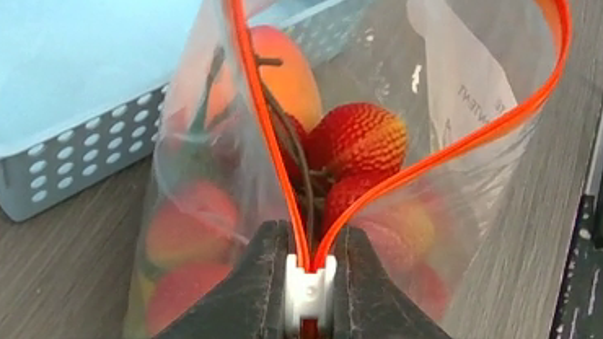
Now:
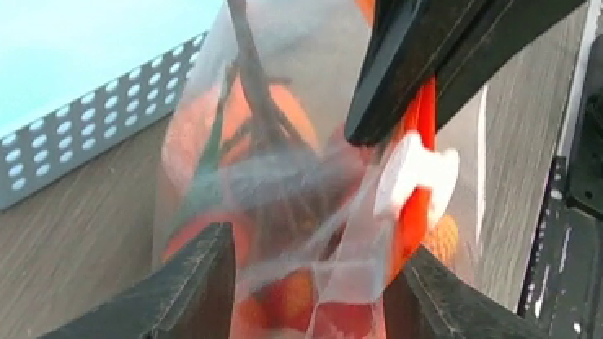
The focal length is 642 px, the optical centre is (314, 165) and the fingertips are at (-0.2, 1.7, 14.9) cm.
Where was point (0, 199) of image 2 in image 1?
[18, 211]
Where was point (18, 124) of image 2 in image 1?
[47, 134]
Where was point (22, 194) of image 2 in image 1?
[40, 207]
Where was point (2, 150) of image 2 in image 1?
[27, 160]
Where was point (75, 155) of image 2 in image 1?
[99, 169]
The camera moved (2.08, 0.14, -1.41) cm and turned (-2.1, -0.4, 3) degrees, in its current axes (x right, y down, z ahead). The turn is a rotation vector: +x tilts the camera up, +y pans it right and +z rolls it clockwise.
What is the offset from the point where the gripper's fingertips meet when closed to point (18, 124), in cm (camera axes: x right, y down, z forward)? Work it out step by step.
Match in image 1: (47, 134)
Lens distortion: small
With the camera's turn undone = (47, 134) rotated by (2.1, 0.4, -3) degrees = (50, 124)
Shift in x = 50 - 18 = 32 px
Pixels from centre = 50 - 314 = -264 px
Depth = (focal length × move right - pixels from centre × move ahead) / shift = (642 × 2.08 - (-264) × (-1.41)) / 32 = (1335.36 - 372.24) / 32 = 963.12 / 32 = 30.1 cm
Right of the camera ≈ -14.1 cm
Down from the camera ≈ -2.0 cm
From the fingertips = (right, down, depth) - fingertips = (-14.1, -2.0, 30.1) - (-0.2, 1.7, 14.9) = (-13.9, -3.7, 15.2) cm
Between the fingers? no
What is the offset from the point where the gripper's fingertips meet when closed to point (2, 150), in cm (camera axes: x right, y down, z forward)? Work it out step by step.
Match in image 1: (27, 160)
Lens distortion: small
With the camera's turn undone = (27, 160) rotated by (2.1, 0.4, -3) degrees = (32, 151)
Shift in x = 32 - 2 = 30 px
Pixels from centre = 32 - 314 = -282 px
Depth = (focal length × move right - pixels from centre × move ahead) / shift = (642 × 2.08 - (-282) × (-1.41)) / 30 = (1335.36 - 397.62) / 30 = 937.74 / 30 = 31.3 cm
Right of the camera = (x - centre x) × depth / focal length = (2 - 314) × 31.3 / 642 = -15.2 cm
Down from the camera = (y - centre y) × depth / focal length = (150 - 165) × 31.3 / 642 = -0.7 cm
From the fingertips = (right, down, depth) - fingertips = (-15.2, -0.7, 31.3) - (-0.2, 1.7, 14.9) = (-15.0, -2.4, 16.4) cm
Between the fingers? no
